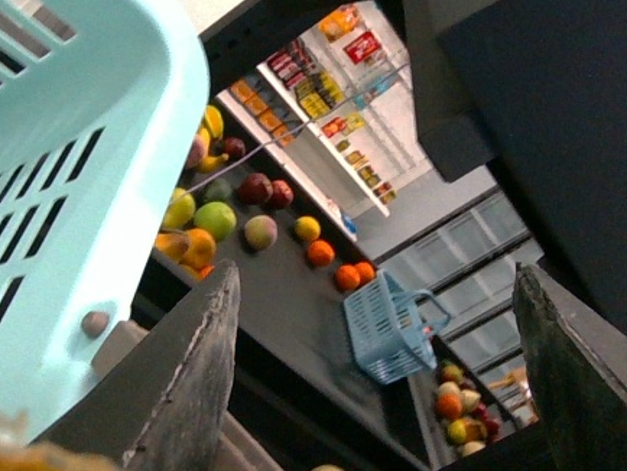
[request] left or right to line up w/ the teal basket at pixel 39,74?
A: right B: left
[reply] B
[request] How much more must the gripper move forward for its fingers to be level with the teal basket at pixel 39,74?
A: 6.7 inches B: 13.8 inches
[reply] A
